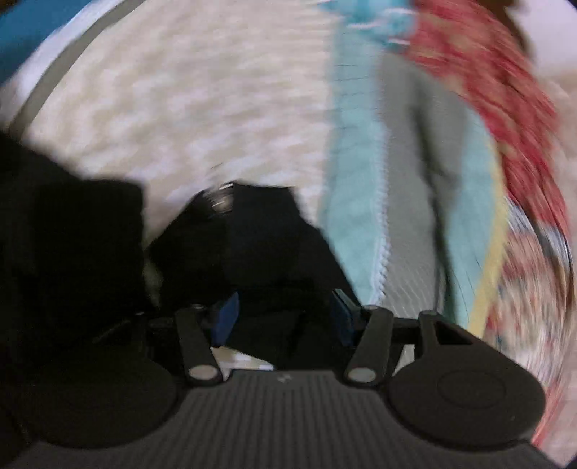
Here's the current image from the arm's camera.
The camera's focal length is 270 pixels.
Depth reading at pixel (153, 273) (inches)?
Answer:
7.5 inches
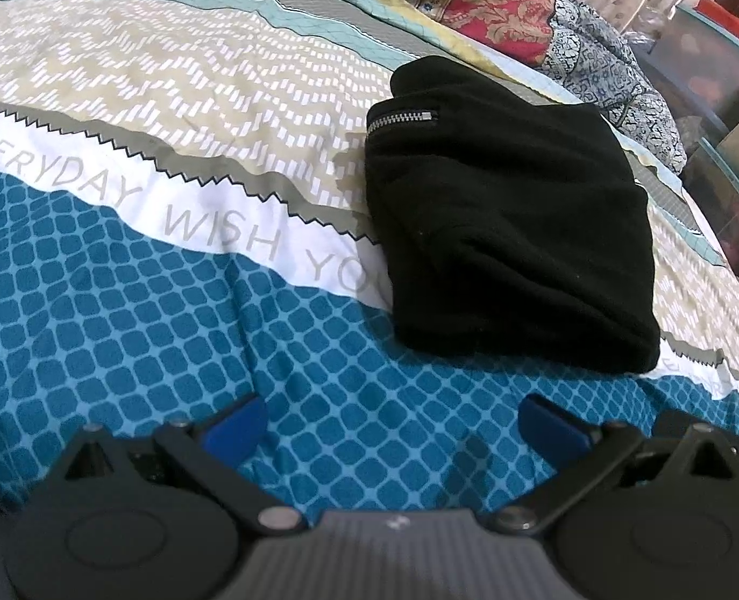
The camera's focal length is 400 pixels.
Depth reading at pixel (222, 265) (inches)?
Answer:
6.8 inches
